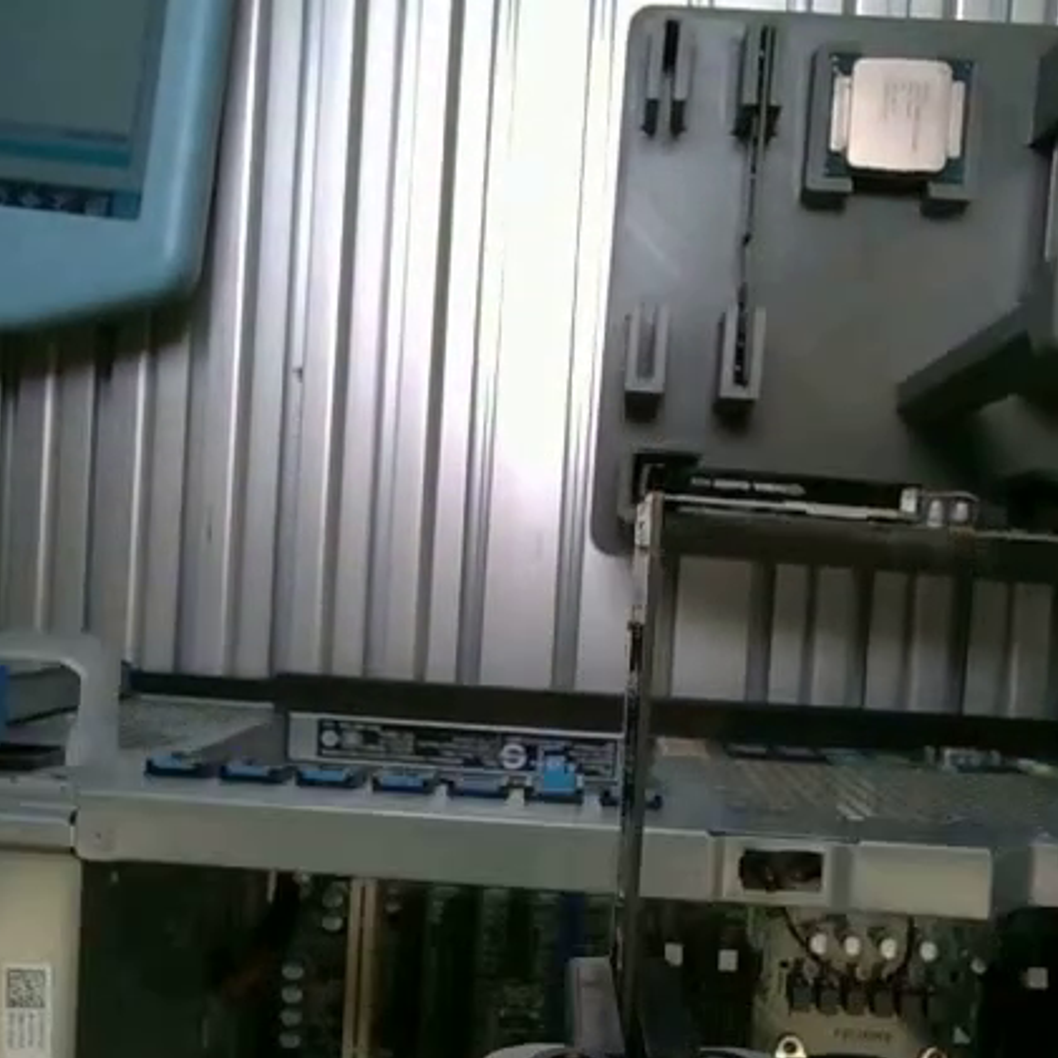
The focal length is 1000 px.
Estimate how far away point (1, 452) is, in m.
0.418
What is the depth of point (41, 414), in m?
0.415
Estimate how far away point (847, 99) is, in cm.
37.8
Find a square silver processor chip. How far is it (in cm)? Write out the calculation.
Location: (900, 107)
Edge pixels: (831, 111), (962, 120)
Span in pixels = √((962 − 831)² + (120 − 111)²) = 131 px
Physical span ≈ 5.0 cm
Depth = focal length × physical span / span in pixels = 1000 × 5.0 / 131 = 38.2 cm
